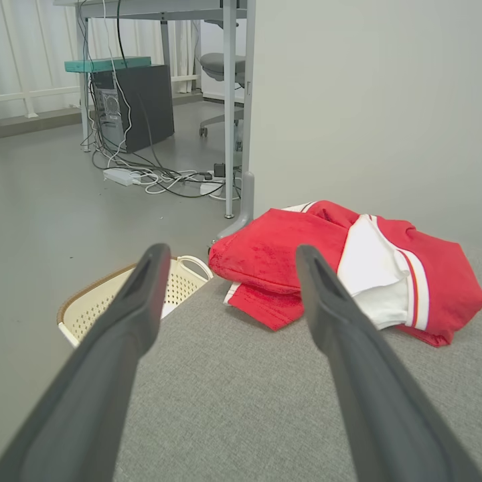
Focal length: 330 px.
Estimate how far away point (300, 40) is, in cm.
76.5
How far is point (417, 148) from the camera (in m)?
0.704
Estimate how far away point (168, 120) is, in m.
2.100
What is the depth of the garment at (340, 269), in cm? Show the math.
Physical size ≈ 25.1 cm
Opposite edges: (209, 256), (477, 283)
Apparent size = √((477 − 209)² + (283 − 256)²) = 269 px
Distance from the camera = focal length × physical size ÷ apparent size = 330 × 25.1 ÷ 269 = 30.8 cm
